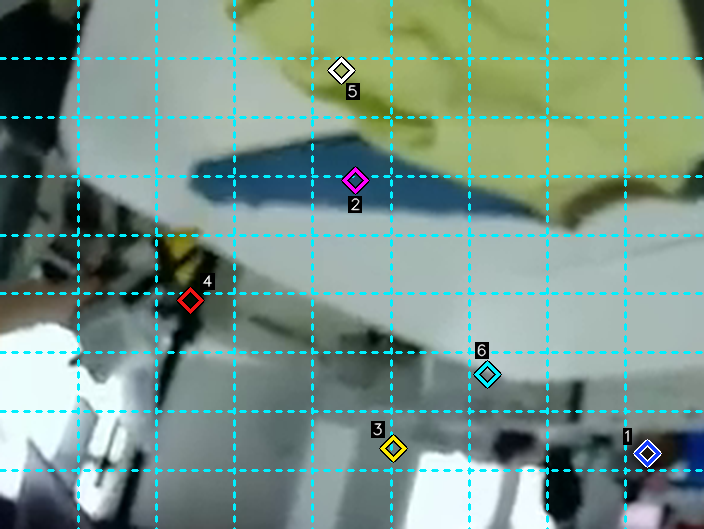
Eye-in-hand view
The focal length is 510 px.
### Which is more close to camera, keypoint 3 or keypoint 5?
keypoint 5

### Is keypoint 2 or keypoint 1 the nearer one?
keypoint 2

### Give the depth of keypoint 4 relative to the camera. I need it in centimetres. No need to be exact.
105

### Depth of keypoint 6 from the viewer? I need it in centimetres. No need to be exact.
237

